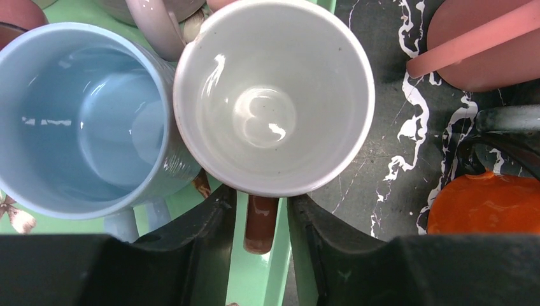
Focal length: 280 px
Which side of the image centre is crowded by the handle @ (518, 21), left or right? Right
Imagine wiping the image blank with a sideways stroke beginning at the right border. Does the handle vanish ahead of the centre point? Yes
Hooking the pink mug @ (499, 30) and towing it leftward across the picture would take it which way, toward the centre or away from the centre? Toward the centre
